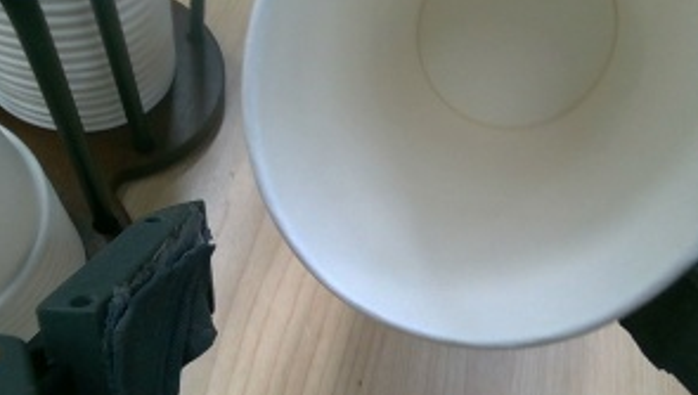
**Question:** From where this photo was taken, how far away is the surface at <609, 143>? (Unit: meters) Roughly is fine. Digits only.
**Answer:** 0.10

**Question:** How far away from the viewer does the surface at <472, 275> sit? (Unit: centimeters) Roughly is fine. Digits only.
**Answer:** 10

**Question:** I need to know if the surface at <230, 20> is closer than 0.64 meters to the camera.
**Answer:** yes

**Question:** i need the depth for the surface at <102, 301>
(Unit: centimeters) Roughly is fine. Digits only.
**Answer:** 7

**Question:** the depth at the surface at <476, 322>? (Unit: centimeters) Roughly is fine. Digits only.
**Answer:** 9

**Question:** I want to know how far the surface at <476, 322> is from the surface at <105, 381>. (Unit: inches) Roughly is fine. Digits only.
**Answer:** 2

